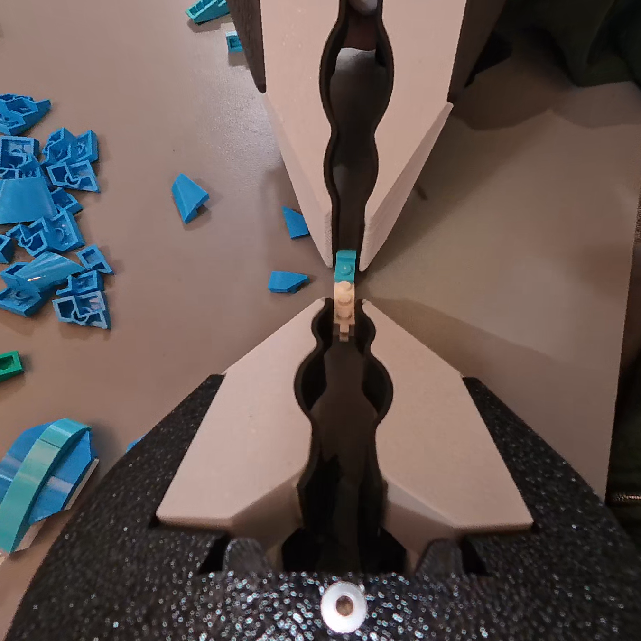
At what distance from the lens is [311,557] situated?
125mm

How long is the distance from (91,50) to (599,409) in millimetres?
290

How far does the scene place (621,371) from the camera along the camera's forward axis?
242 millimetres

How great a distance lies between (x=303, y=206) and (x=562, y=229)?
12.3 centimetres

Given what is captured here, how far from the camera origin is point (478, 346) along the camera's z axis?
0.154m

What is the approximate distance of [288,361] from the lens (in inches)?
3.95

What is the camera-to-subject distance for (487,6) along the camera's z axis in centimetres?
11.6

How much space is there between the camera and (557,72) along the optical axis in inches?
8.50

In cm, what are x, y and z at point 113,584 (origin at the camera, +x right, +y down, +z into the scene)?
(-3.0, 3.9, 5.5)

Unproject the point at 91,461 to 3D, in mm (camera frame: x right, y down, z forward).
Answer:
(-73, 46, 125)

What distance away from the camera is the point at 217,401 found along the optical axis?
88mm

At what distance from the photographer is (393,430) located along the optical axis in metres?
0.078

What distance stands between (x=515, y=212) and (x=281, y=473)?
0.168 m

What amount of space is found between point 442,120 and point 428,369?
0.086 metres

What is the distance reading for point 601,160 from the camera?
0.193 meters

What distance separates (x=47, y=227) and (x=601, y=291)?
0.776 feet

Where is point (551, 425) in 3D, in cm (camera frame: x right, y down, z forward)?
(9.1, 4.2, 14.2)
